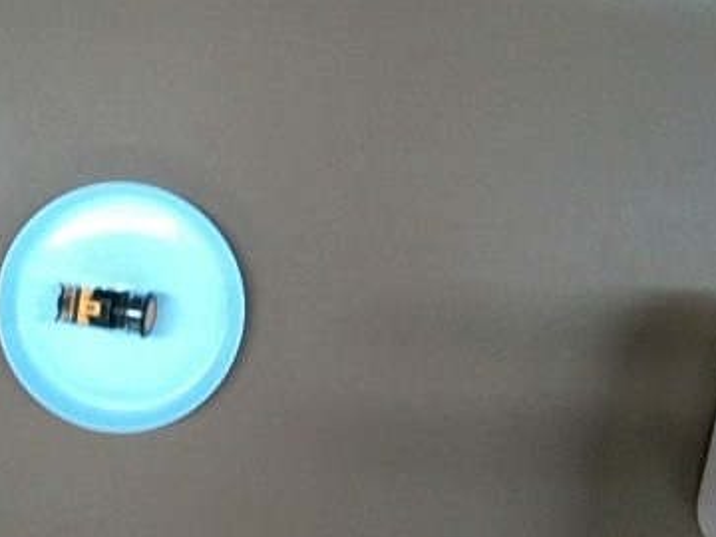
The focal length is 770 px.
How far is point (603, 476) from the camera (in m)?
0.59
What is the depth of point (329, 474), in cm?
59.6
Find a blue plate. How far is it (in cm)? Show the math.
Location: (136, 237)
Endpoints: (120, 183), (120, 432)
Size in pixels = 432 - 183 = 249 px
Real size ≈ 18.7 cm
Depth = focal length · real size / size in pixels = 770 · 18.7 / 249 = 57.8 cm
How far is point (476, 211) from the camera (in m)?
0.58
